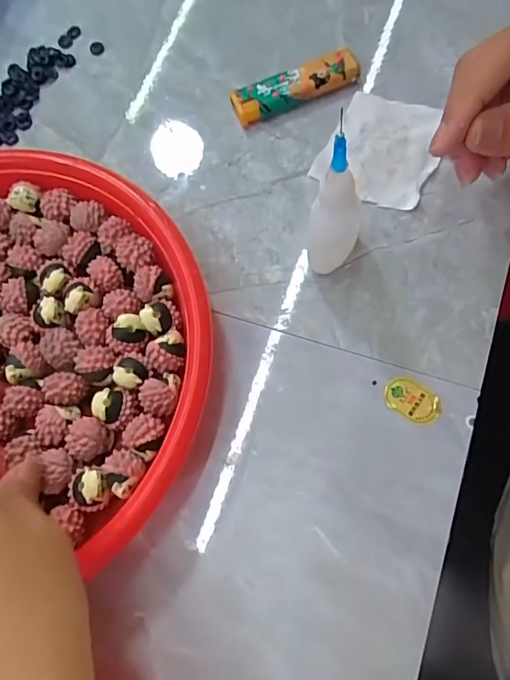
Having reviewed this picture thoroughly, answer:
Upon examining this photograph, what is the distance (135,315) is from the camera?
237 millimetres

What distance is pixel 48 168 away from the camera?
264 millimetres

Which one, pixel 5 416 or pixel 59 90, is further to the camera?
pixel 59 90

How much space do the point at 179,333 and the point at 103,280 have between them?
5.0cm

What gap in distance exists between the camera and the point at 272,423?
0.763 ft

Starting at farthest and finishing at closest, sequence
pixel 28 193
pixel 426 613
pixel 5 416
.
1. pixel 28 193
2. pixel 5 416
3. pixel 426 613

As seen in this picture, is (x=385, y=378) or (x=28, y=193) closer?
(x=385, y=378)

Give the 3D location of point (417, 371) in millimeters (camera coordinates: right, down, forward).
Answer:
(82, 16, 232)

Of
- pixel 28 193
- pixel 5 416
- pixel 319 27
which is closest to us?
pixel 5 416

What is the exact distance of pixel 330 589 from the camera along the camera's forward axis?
20.8cm

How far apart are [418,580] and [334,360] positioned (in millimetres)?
106

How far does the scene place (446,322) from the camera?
238 millimetres

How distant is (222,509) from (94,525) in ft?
0.196

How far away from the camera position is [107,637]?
20.9 centimetres

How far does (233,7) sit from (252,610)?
35.7 centimetres

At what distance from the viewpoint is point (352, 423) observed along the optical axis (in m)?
0.228

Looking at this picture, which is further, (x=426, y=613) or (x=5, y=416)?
(x=5, y=416)

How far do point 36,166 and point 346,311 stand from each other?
0.618 ft

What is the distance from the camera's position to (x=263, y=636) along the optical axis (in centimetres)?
20.5

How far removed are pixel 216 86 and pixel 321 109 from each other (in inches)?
2.74

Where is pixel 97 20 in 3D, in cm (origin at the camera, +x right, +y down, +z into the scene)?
(-10.5, -21.3, 31.9)

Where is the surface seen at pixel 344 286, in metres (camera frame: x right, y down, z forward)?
(0.048, -0.029, 0.249)

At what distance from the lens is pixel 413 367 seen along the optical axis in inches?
9.18
